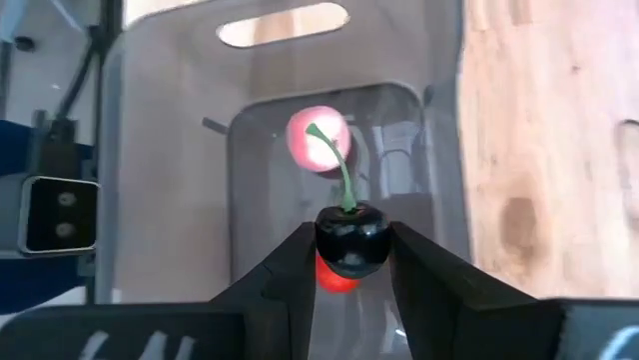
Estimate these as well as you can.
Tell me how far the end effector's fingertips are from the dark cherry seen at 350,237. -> Around 0.014 m, I'd say.
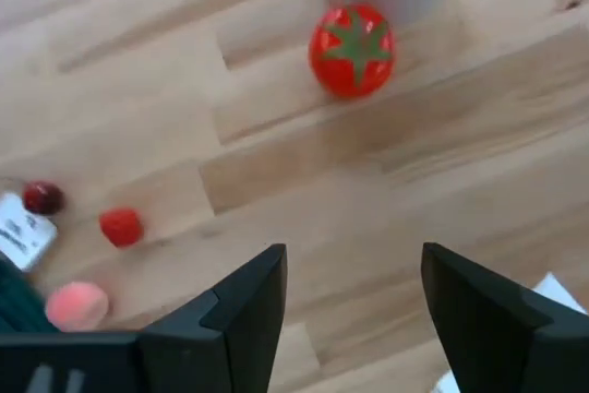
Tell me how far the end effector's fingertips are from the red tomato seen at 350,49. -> Around 0.135 m, I'd say.
